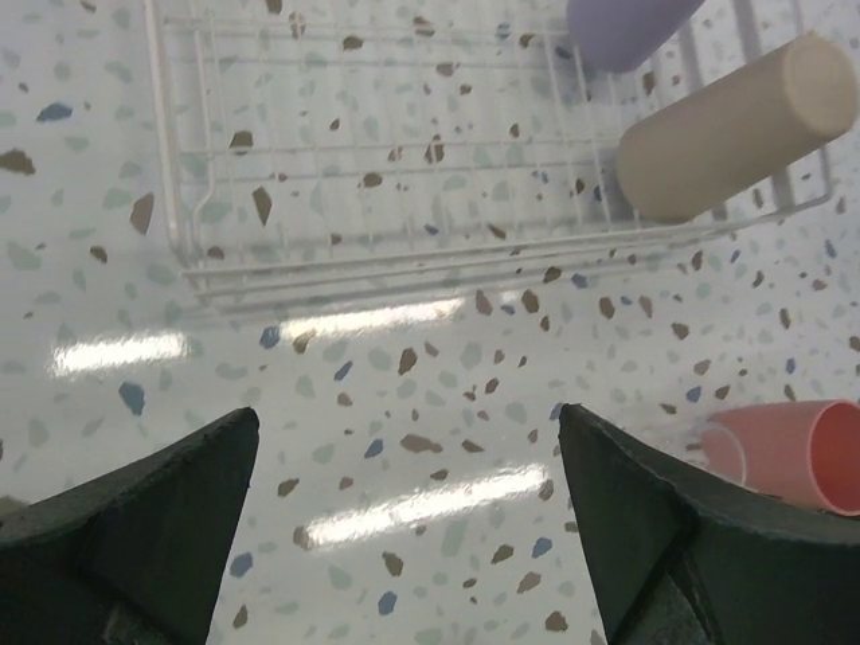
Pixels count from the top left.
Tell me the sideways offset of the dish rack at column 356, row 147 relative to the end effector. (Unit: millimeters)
left 50 millimeters

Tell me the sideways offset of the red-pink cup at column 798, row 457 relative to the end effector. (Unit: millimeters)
right 254 millimeters

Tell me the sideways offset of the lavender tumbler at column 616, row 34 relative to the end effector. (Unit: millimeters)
right 138 millimeters

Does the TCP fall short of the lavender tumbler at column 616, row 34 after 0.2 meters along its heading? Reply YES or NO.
YES

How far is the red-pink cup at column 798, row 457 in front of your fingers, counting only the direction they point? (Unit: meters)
0.086 meters

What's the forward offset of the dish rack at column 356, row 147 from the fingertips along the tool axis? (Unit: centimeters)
27.2 centimeters

